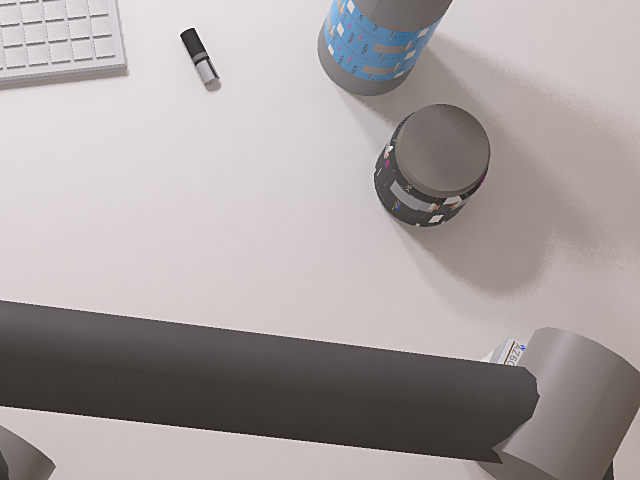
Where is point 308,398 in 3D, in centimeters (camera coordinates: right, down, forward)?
(-0.7, 9.1, 109.1)

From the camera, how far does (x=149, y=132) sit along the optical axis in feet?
5.310

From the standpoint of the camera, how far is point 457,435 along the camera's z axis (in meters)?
1.115

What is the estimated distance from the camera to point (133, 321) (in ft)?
3.564

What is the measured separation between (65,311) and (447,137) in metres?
0.553

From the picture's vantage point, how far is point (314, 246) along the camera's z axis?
5.299ft

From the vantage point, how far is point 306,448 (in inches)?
61.76

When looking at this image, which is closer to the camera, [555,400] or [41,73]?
[555,400]

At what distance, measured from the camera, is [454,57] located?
168.1 centimetres

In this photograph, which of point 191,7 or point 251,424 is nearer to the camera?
point 251,424

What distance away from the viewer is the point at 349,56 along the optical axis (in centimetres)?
159.0

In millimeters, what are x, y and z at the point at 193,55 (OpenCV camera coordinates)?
(-109, -159, 1630)

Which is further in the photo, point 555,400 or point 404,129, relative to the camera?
point 404,129

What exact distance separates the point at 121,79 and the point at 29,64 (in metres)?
0.080

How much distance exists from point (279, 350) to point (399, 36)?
0.488 m

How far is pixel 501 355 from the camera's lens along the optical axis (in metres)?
1.437

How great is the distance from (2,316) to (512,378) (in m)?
0.304
